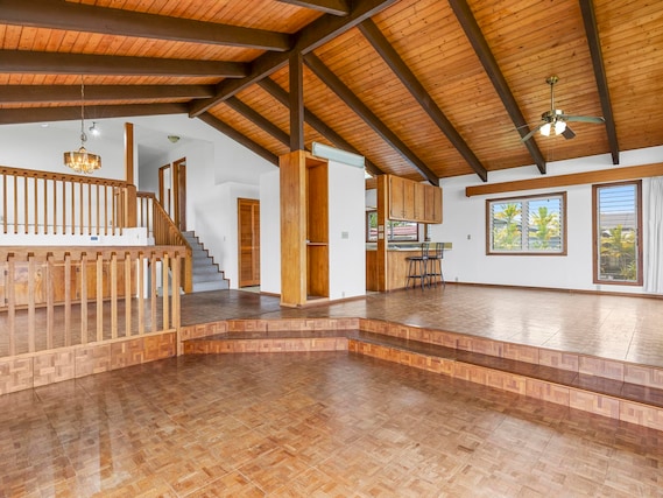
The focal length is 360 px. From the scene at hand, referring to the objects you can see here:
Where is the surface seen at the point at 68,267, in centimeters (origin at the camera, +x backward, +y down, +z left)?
(-363, 18, 255)

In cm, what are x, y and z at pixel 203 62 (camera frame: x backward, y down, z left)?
(-600, -303, 208)

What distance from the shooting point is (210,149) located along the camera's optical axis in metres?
9.27

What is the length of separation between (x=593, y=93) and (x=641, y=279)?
368cm

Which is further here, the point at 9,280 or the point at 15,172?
the point at 15,172

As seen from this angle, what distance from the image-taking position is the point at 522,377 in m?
3.13

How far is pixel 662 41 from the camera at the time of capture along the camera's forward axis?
15.2 ft

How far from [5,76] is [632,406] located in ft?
25.7

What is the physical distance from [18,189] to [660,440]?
9.04 m

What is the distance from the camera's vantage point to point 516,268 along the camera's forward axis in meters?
8.37

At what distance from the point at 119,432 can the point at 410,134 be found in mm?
7245

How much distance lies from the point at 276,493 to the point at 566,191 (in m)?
8.21

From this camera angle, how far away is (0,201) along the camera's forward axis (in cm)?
690

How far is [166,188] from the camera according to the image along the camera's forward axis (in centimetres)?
1101

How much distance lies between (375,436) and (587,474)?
4.04ft

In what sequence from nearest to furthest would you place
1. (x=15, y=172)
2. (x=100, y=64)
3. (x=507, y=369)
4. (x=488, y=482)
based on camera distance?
1. (x=488, y=482)
2. (x=507, y=369)
3. (x=100, y=64)
4. (x=15, y=172)

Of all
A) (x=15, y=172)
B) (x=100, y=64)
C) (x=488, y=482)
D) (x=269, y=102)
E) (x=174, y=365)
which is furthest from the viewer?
(x=269, y=102)

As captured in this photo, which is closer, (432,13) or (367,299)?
(432,13)

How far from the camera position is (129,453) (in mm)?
2309

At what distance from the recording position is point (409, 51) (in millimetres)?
5781

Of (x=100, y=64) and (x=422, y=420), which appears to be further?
(x=100, y=64)

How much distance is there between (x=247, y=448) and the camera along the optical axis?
2342 mm

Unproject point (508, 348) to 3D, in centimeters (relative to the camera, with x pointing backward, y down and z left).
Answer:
(-362, 100, -180)
